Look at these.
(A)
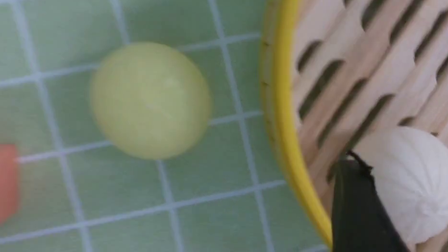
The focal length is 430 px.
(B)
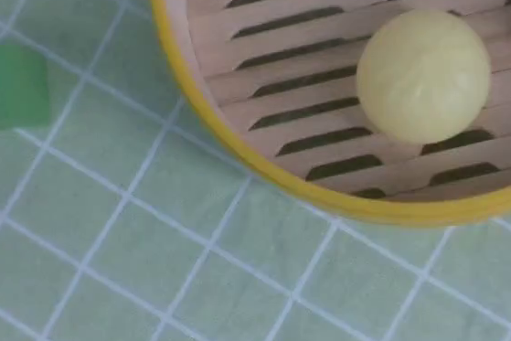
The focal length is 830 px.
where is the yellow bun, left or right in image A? left
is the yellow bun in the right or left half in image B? right
